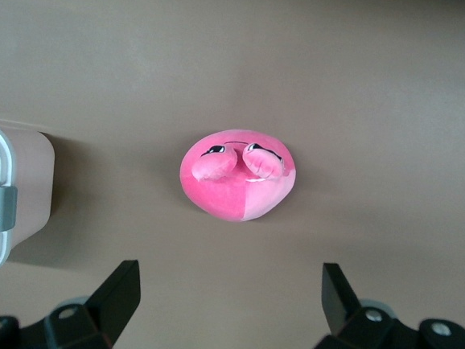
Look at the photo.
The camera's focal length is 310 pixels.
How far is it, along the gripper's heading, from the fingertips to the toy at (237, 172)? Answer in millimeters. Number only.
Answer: 255
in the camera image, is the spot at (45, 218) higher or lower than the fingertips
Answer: higher
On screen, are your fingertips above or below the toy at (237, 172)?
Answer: below
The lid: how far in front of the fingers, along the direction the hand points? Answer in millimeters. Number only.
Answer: 279
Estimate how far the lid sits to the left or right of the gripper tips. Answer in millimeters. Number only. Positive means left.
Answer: 338
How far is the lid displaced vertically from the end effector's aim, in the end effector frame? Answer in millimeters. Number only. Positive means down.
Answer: -30
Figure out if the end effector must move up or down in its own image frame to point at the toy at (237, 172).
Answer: up
